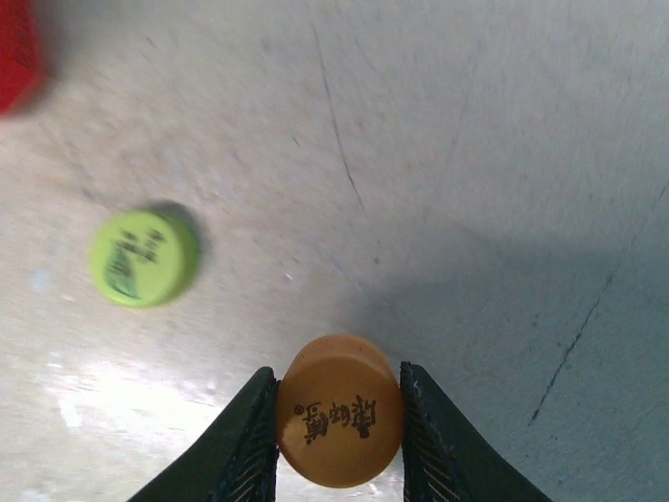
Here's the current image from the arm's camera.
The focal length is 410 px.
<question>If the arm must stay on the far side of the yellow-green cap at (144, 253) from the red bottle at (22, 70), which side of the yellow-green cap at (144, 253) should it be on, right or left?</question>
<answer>Right.</answer>
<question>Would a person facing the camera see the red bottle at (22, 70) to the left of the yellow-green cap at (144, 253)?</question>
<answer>No.</answer>
